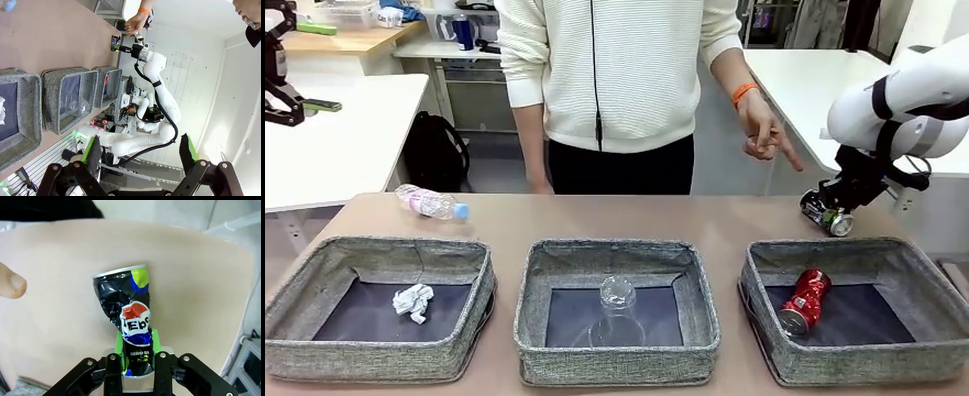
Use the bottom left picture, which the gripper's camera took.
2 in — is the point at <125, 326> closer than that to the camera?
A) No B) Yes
A) No
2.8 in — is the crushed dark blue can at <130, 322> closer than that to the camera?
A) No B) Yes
A) No
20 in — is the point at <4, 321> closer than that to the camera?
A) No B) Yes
B) Yes
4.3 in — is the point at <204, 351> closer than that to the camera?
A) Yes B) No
B) No
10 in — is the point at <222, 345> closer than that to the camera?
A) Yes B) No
A) Yes
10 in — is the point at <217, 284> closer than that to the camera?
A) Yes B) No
A) Yes
